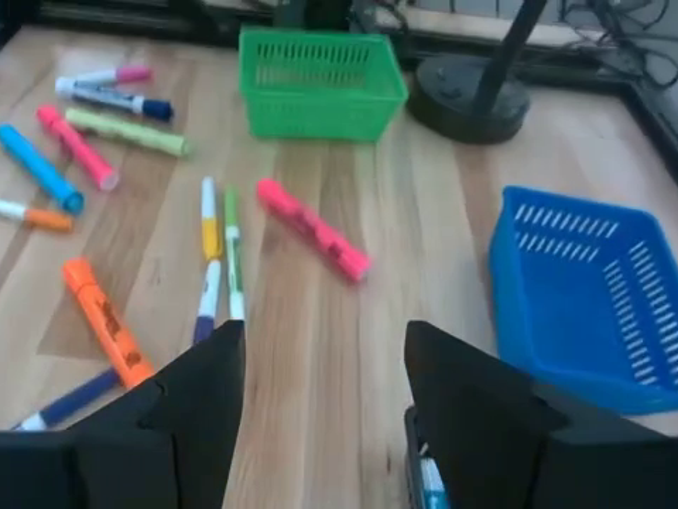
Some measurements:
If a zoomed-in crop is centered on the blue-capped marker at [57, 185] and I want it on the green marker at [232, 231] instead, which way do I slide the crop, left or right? right
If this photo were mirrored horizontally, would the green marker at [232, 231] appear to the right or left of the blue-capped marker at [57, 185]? left
